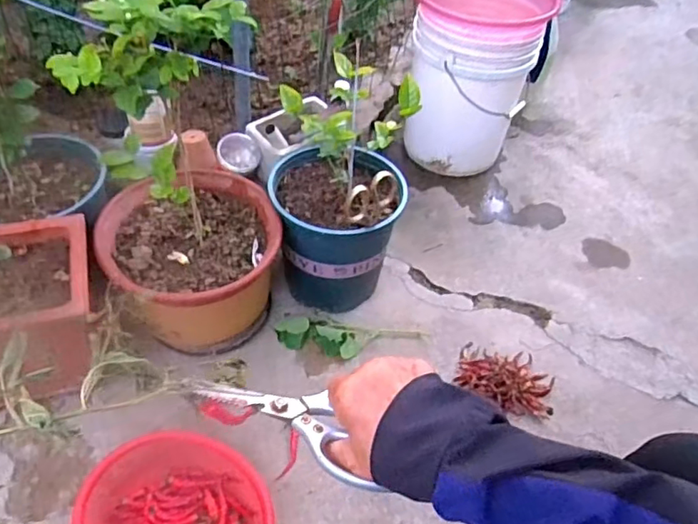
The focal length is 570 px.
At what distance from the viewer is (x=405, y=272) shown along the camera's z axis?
1.296 metres

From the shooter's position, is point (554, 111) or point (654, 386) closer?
point (654, 386)

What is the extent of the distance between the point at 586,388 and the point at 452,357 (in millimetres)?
271

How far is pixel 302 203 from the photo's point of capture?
1.067 metres

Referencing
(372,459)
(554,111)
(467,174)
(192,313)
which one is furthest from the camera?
(554,111)

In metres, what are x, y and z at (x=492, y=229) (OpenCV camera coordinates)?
(0.362, -0.082, 1.444)

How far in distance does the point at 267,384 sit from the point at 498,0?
3.688 feet

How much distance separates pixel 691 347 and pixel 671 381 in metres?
0.125

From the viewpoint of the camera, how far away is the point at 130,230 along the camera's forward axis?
3.346 feet

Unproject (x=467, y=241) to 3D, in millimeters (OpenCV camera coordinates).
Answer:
(292, -50, 1400)

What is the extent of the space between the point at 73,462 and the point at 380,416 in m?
0.790

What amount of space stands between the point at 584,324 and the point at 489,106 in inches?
23.03

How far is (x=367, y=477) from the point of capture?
0.401 m

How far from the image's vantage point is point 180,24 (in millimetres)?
685

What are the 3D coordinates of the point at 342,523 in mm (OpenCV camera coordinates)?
(-11, 419, 913)

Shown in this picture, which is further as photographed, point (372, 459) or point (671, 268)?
point (671, 268)

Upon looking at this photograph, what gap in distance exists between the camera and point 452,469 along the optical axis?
1.166 ft

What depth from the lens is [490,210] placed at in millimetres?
1492

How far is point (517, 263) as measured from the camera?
1358 mm

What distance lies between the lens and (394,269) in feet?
4.243

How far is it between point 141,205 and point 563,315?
91.4 cm

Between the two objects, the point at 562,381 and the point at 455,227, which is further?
the point at 455,227

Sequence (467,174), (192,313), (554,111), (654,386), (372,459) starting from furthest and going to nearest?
1. (554,111)
2. (467,174)
3. (654,386)
4. (192,313)
5. (372,459)
